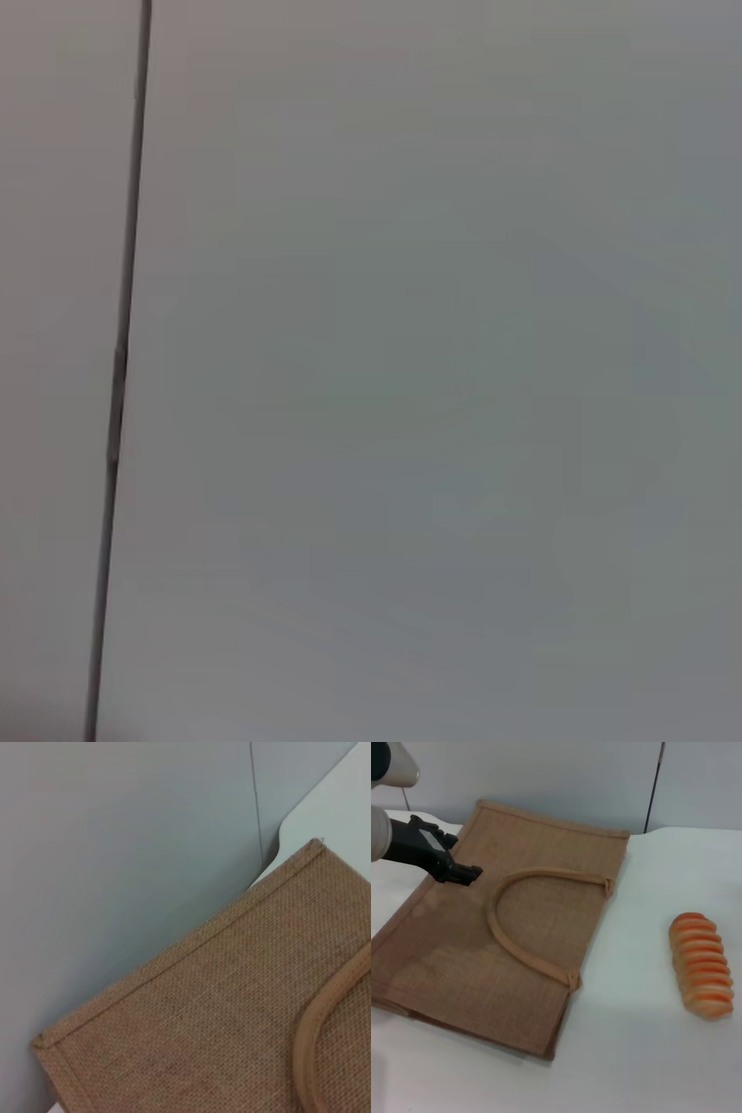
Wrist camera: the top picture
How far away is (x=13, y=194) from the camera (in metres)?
0.353

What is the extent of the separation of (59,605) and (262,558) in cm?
8.7

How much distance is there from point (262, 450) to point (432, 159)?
122mm

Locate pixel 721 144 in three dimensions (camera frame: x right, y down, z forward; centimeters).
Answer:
(11.1, -7.2, 30.3)

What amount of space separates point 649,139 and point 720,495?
11.8cm

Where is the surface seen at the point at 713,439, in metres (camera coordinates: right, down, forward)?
(0.111, 0.022, 0.310)

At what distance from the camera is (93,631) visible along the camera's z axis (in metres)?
0.368

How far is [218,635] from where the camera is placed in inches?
14.10

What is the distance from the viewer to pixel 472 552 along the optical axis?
0.332 metres

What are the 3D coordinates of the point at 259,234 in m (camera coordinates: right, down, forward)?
(-0.041, -0.050, 0.338)

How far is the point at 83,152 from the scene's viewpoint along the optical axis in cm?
34.6

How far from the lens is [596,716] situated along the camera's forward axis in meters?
0.324

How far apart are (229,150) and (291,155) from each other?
0.076 ft

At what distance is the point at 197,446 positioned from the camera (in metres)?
0.352

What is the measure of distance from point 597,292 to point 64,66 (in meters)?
0.209

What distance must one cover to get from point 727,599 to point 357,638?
0.422 ft

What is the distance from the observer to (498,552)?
329 mm

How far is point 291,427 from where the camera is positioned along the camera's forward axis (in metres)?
0.344
